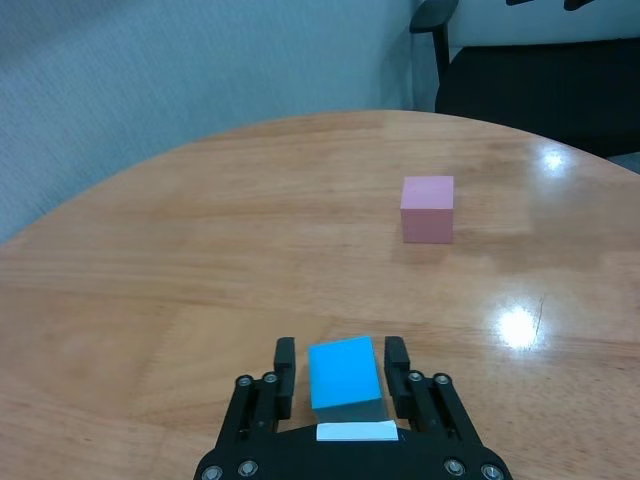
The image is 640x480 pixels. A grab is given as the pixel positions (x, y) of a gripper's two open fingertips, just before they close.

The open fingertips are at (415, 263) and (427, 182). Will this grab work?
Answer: Yes

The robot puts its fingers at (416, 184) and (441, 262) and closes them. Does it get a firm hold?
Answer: Yes

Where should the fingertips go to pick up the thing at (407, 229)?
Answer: [[387, 219], [471, 219]]

